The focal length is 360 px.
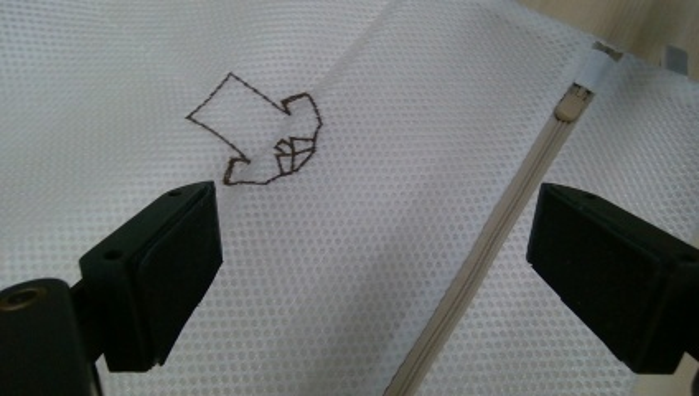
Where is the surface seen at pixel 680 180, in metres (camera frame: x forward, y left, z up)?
(0.181, -0.169, 0.009)

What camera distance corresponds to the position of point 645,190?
0.179m

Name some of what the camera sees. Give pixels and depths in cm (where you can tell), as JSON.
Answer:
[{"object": "brown arrow logo", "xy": [264, 131], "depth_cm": 18.3}, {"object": "mesh", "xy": [99, 81]}]

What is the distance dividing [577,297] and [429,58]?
0.153 m

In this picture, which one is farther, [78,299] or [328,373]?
[328,373]

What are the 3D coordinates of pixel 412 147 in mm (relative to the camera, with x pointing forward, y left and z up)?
(181, -32, 26)

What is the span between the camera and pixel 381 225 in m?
0.169

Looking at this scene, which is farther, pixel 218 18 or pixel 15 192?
pixel 218 18

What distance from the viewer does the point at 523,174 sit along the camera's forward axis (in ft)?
0.588

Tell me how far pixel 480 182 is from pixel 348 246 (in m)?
0.073

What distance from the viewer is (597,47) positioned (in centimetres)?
20.6

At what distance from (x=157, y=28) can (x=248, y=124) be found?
85mm

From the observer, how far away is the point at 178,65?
196 millimetres

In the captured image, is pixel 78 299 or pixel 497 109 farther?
pixel 497 109

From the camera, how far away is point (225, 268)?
0.162 metres

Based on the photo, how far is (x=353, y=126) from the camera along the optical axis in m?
0.184

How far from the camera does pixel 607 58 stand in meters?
0.203

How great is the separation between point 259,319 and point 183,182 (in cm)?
7.5
